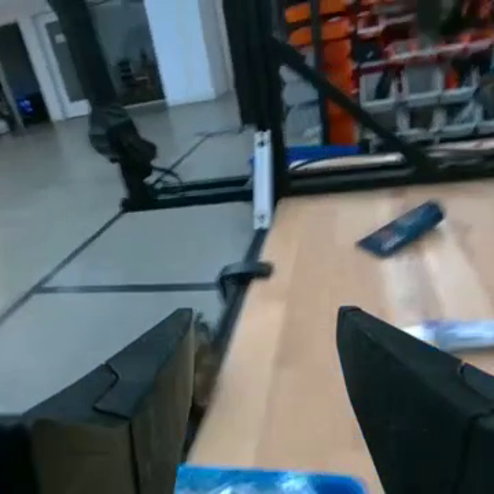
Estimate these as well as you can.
Question: Pulled directly away from the camera, would the blue tube at <401, 228> lead the way ahead of the white tube at <474, 334>?
1: no
2: yes
Answer: 2

Question: In a nearest-first ordering of the white tube at <474, 334> and the blue tube at <401, 228> by distance from the camera, would placing the blue tube at <401, 228> first be wrong or correct?
1: wrong
2: correct
Answer: 1

Question: Were the blue tube at <401, 228> exchanged with an item placed at the very middle of the picture, in which direction, left or right, would the blue tube at <401, 228> be carried?
1: right
2: left
Answer: 2

Question: As a diptych made by cutting this image in two, which panel omits the blue tube at <401, 228>, right or left?
1: left
2: right
Answer: 1

